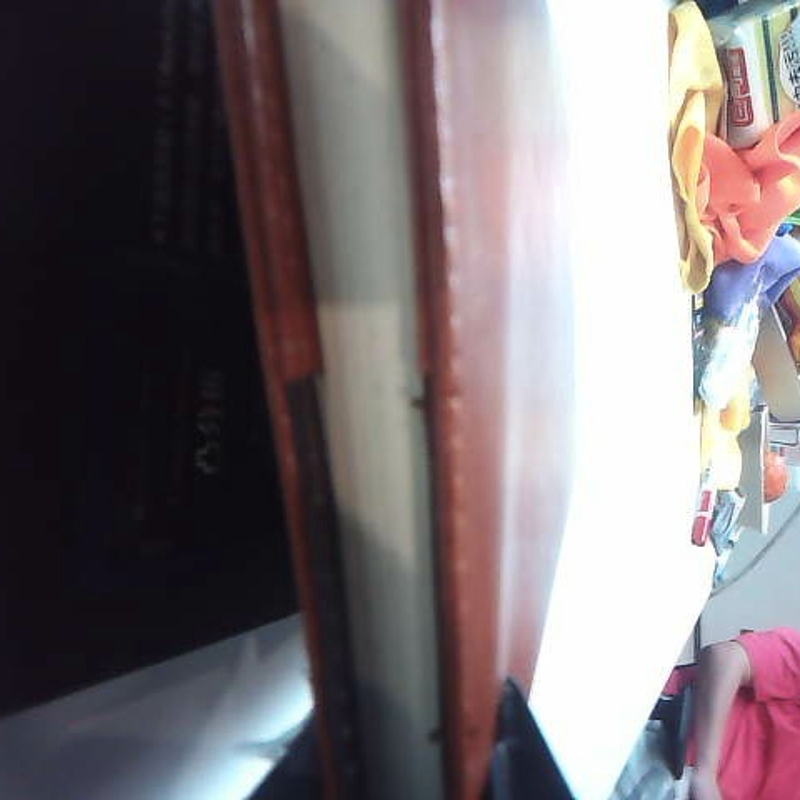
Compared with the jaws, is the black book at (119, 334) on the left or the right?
left
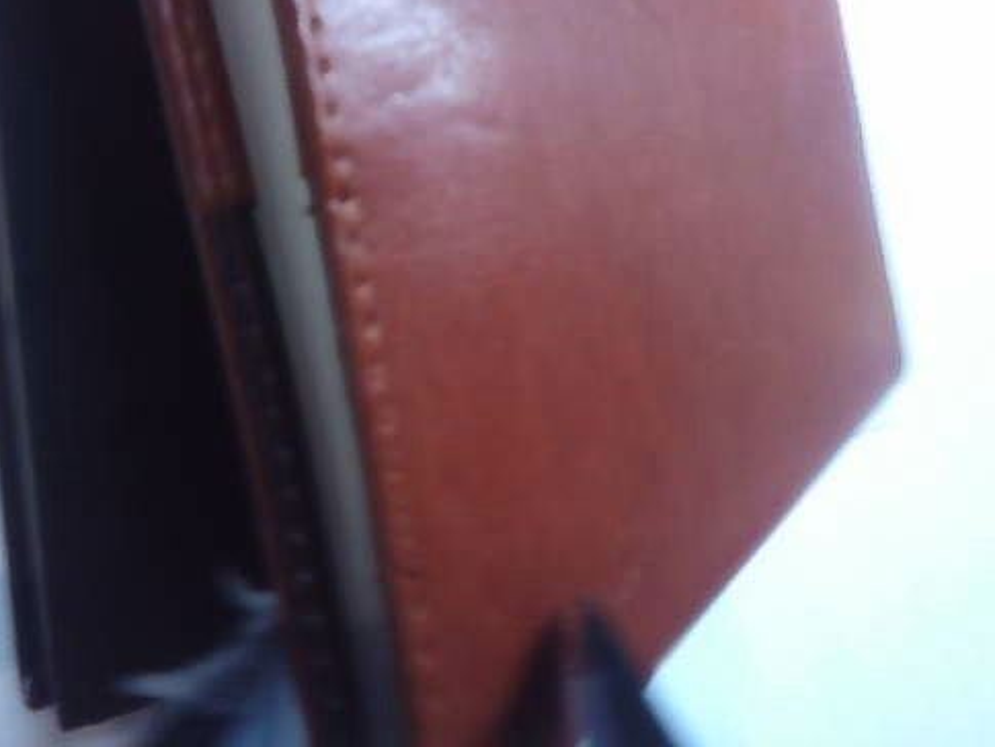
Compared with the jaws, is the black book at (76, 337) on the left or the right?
left
